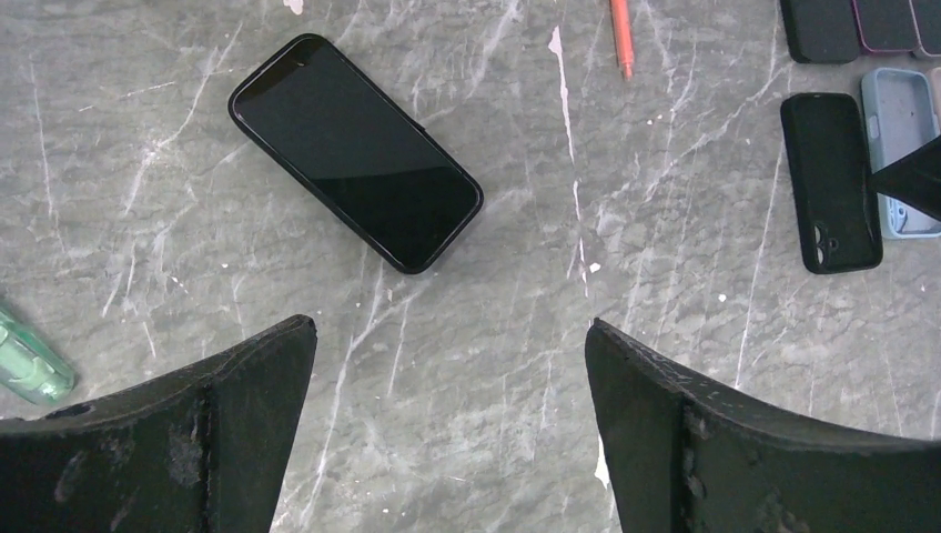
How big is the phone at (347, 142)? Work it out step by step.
Actual span ≈ 15.2 cm
Edges: (262, 65), (453, 239)
Span in the image = √((453 - 262)² + (239 - 65)²) = 258 px
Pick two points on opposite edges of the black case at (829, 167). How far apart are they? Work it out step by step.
Actual span ≈ 15.2 cm
Edges: (819, 93), (845, 271)
Span in the image = √((845 - 819)² + (271 - 93)²) = 180 px
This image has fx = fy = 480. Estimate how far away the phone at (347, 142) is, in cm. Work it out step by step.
Depth = focal length × actual span / span in the image = 480 × 15.2 / 258 = 28.3 cm
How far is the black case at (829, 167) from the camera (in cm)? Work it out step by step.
Depth = focal length × actual span / span in the image = 480 × 15.2 / 180 = 40.5 cm
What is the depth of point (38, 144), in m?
0.254
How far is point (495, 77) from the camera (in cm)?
33.0
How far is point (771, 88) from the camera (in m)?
0.398
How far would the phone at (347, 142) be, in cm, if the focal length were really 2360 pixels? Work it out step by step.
Depth = focal length × actual span / span in the image = 2360 × 15.2 / 258 = 139.0 cm
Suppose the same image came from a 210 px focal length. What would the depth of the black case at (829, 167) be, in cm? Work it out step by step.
Depth = focal length × actual span / span in the image = 210 × 15.2 / 180 = 17.7 cm
